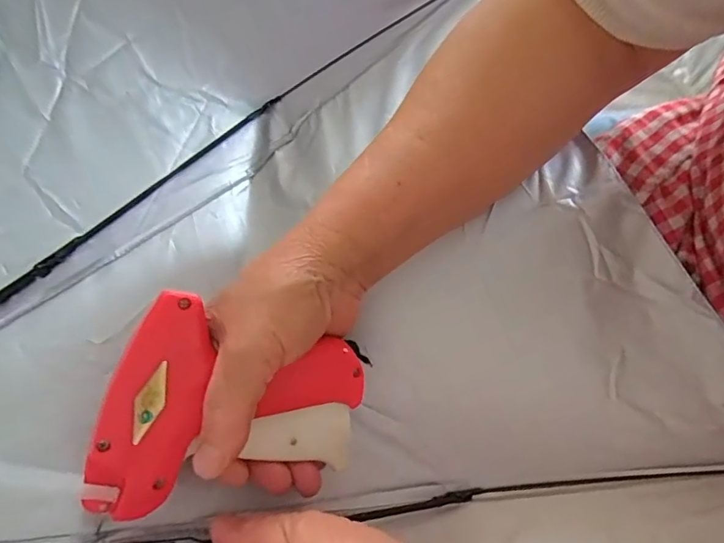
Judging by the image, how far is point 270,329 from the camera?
0.717 ft

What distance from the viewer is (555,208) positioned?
30.6 centimetres

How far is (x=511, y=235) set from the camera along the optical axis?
1.011ft

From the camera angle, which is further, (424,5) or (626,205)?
(424,5)

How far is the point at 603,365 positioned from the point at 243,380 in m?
0.210

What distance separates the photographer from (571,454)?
0.290 meters

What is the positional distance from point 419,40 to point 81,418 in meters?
0.311

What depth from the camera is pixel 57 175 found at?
0.881ft

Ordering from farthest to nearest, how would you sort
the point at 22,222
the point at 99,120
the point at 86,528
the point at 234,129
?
the point at 234,129
the point at 99,120
the point at 22,222
the point at 86,528

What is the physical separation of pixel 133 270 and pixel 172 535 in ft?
0.450

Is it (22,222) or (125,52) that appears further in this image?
(125,52)

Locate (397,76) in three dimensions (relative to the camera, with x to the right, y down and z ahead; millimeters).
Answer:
(25, -135, 340)

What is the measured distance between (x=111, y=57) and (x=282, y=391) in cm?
22.7

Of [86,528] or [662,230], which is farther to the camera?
[662,230]

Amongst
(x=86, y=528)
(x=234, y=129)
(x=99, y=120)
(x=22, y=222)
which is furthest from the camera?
(x=234, y=129)

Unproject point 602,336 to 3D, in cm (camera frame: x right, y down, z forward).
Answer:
(14.4, 3.8, 29.3)

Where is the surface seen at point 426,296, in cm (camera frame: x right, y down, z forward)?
(4.1, 1.6, 31.0)

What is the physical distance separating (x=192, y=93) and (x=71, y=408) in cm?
20.2

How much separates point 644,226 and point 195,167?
10.91 inches

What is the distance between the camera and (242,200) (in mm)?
323

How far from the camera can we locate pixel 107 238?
27.0cm

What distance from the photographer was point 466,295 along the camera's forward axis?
30.9 cm

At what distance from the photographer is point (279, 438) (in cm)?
24.8
